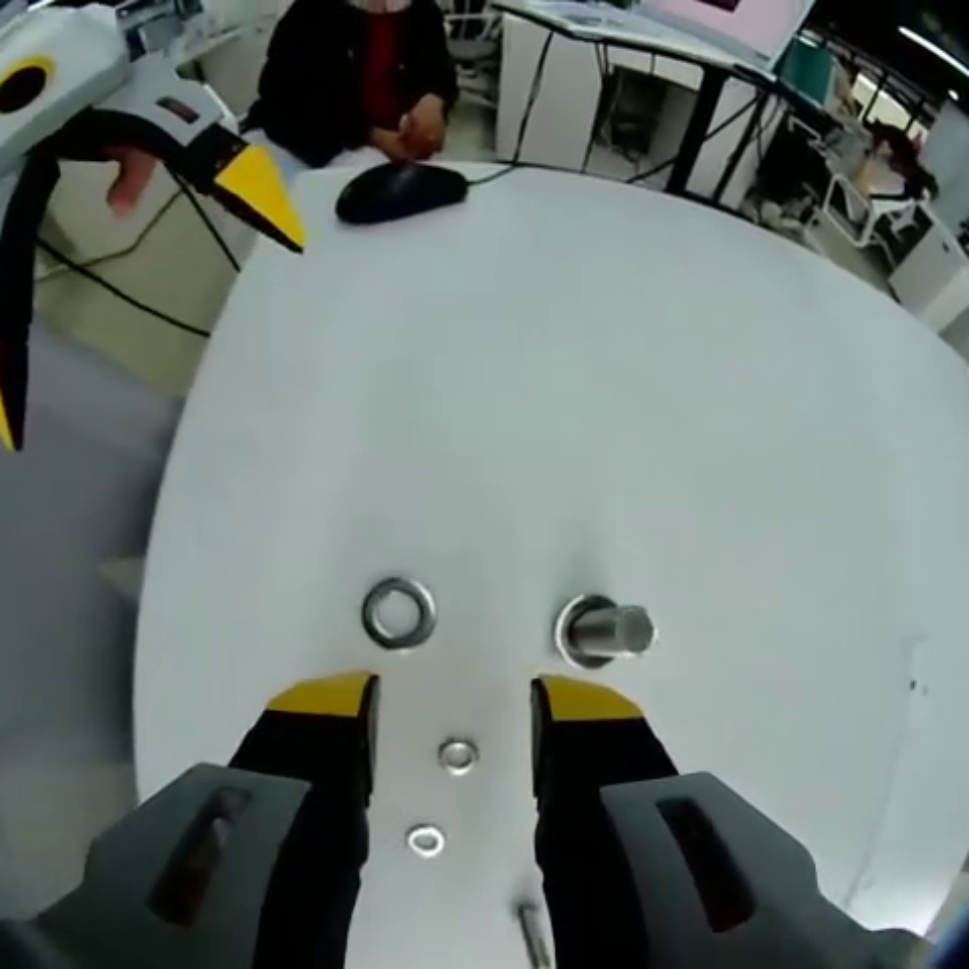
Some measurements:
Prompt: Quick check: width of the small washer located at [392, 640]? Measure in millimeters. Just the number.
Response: 35

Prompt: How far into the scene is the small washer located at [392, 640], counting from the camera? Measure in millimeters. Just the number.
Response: 195

